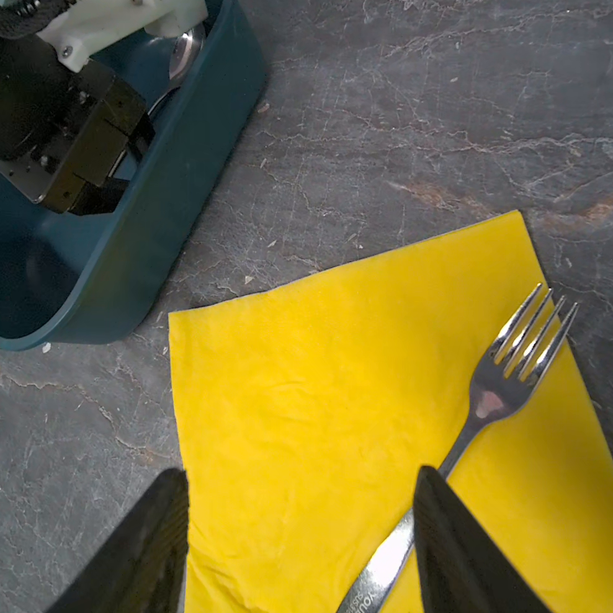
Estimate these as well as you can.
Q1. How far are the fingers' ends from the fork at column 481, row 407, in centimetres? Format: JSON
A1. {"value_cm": 12}

